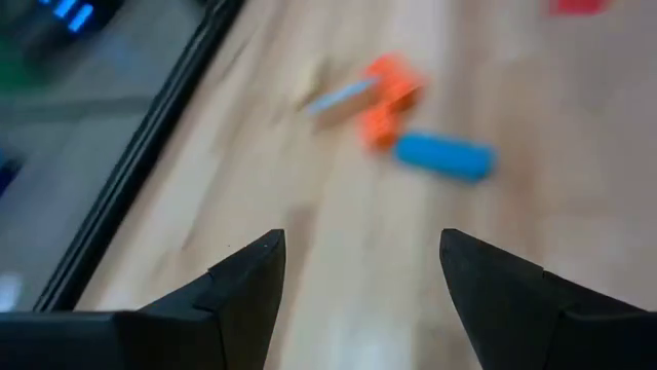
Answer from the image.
The Euclidean distance from the gripper fingertips to the blue block at (464,159) is 187 millimetres.
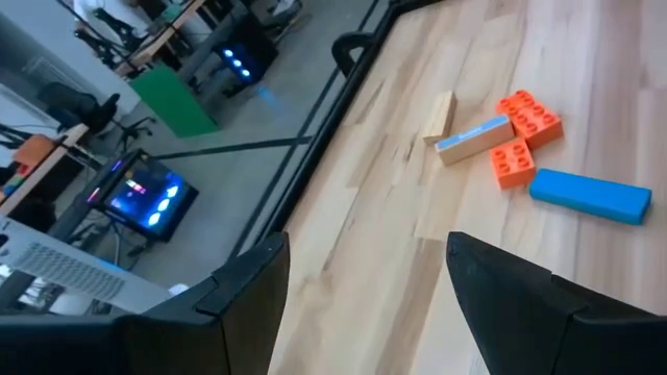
The Euclidean distance from the gripper fingertips to the tan block at (483,136) is 279 millimetres.
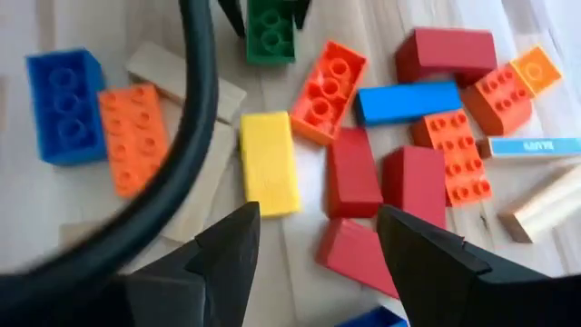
The Euclidean distance from the gripper fingertips to the yellow block at (270,184) is 63 millimetres.
